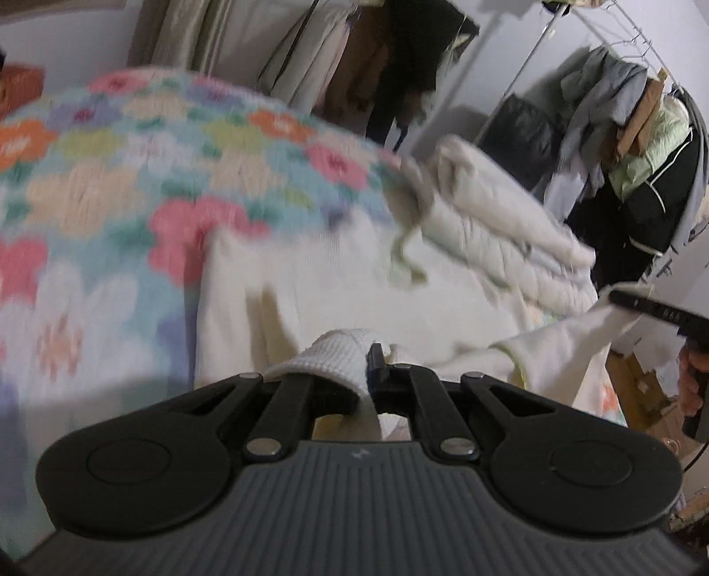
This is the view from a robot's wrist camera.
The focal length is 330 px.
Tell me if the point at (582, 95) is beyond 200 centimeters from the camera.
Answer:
No
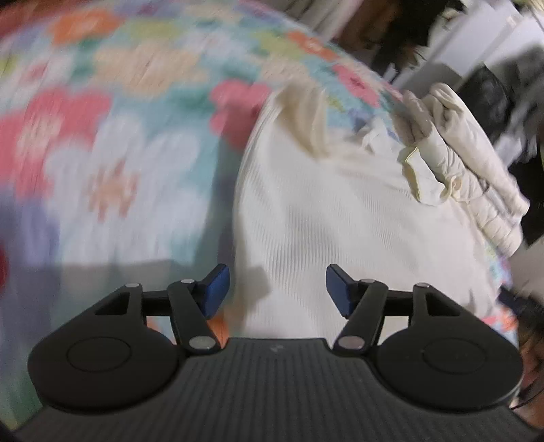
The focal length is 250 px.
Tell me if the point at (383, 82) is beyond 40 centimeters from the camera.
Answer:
Yes
